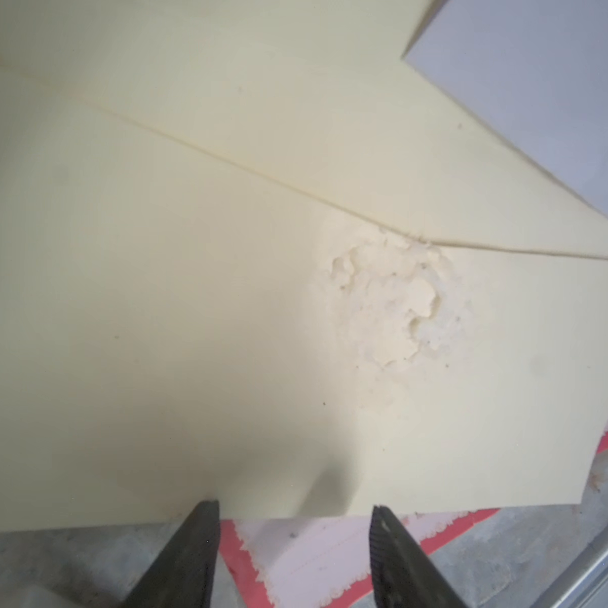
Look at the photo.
Suppose a laser rangefinder on the camera measures both. Which reflection returns sooner, the red-bordered card seen at (326,547) or the envelope?
The envelope
Reading the picture like a line of English text, which of the red-bordered card seen at (326,547) or the envelope would you reach first?
The envelope
Which side of the image is free of the envelope, right or left?
Right
Suppose we store range-from-camera for the envelope and the red-bordered card seen at (326,547). Which gets the minimum of the two ranges, the envelope or the red-bordered card seen at (326,547)?
The envelope
If the photo is rotated 90 degrees clockwise, which ends up farther left: the red-bordered card seen at (326,547) or the envelope?
The red-bordered card
